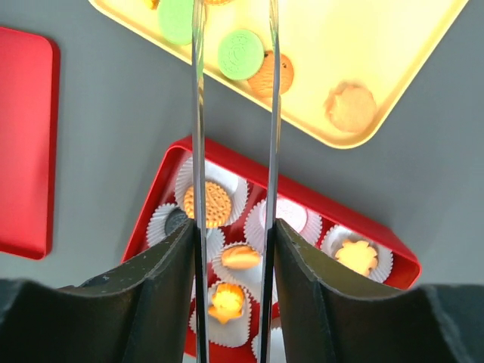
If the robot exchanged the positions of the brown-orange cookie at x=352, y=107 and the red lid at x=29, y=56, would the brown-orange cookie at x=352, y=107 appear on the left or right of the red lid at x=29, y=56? Left
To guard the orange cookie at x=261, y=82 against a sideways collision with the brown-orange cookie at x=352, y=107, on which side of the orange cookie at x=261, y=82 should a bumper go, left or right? Right
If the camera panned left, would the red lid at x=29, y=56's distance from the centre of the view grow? No
